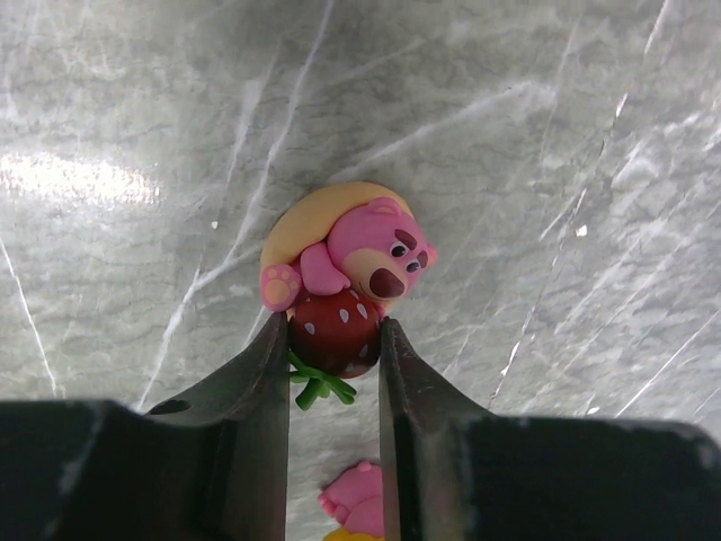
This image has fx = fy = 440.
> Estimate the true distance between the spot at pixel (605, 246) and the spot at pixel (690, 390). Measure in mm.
173 millimeters
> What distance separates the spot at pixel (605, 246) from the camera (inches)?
8.5 inches
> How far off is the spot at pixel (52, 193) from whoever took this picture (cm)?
13.9 centimeters
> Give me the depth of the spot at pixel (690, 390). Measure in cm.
30.8 centimeters
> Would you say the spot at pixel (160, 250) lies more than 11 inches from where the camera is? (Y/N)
N
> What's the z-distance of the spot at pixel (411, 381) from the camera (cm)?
9.2 centimeters
